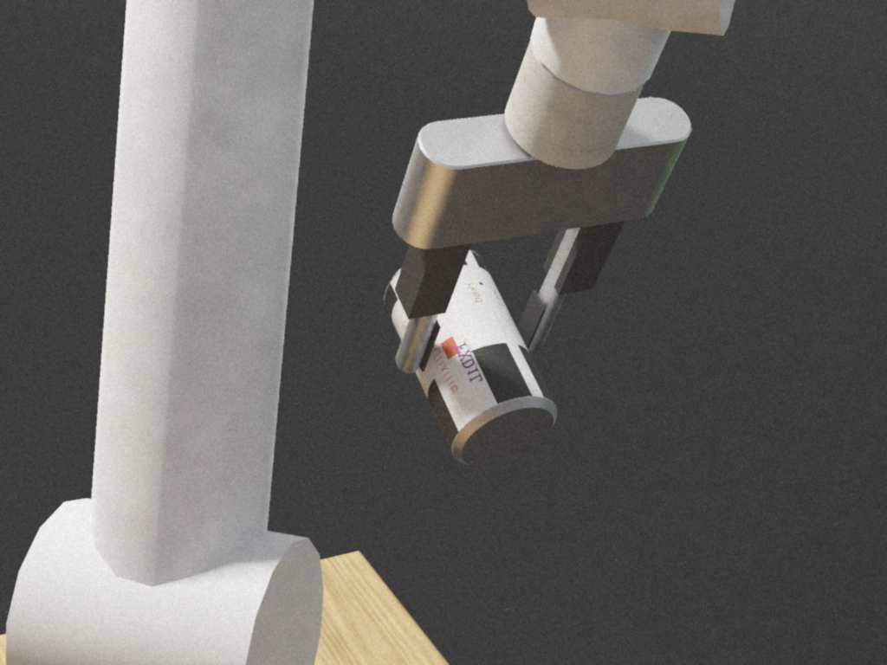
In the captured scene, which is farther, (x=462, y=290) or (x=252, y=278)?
(x=462, y=290)

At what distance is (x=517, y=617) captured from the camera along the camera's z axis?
2016 millimetres

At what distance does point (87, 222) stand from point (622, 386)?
1.117 metres

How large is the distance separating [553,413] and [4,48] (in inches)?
135.66

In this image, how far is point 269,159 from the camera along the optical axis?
1.860 ft

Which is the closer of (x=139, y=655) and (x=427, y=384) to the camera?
(x=139, y=655)

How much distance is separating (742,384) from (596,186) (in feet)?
5.708

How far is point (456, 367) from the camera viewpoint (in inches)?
38.50

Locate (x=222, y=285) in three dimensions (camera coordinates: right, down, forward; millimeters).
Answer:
(-74, -16, 566)

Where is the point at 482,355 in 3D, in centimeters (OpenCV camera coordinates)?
(2.3, 1.3, 97.7)

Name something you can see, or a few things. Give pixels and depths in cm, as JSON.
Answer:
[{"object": "can", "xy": [481, 374], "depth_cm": 97.0}]

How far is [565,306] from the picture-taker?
2.833 metres

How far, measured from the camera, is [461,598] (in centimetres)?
205.0

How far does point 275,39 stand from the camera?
22.00 inches

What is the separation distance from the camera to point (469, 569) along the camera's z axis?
2.108 metres

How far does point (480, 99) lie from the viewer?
3.865m

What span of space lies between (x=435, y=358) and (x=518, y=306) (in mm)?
1846

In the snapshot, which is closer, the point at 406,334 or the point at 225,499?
the point at 225,499
